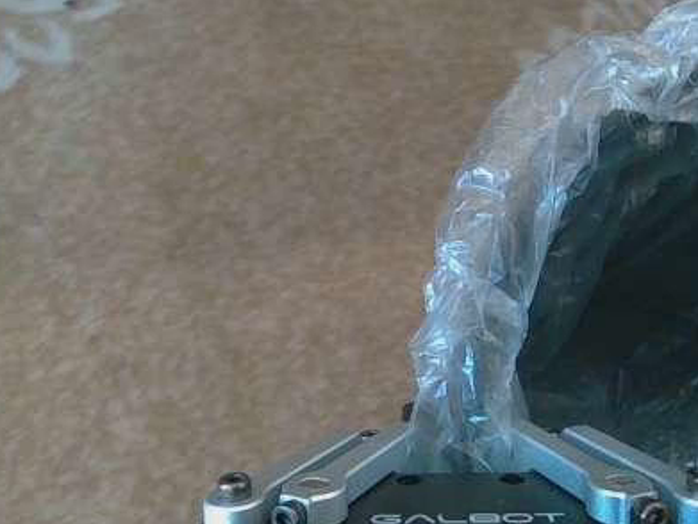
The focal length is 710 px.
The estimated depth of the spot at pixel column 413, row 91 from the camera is fifty-five centimetres.
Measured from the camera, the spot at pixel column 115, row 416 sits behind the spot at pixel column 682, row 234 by twenty centimetres.
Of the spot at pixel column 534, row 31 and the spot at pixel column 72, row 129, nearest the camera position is the spot at pixel column 72, row 129.
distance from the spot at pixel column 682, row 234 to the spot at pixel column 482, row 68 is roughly thirty-eight centimetres
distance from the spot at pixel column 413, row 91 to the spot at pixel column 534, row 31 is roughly thirteen centimetres
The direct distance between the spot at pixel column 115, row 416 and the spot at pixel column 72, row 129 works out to twenty centimetres.
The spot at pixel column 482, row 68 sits fifty-seven centimetres from the camera.
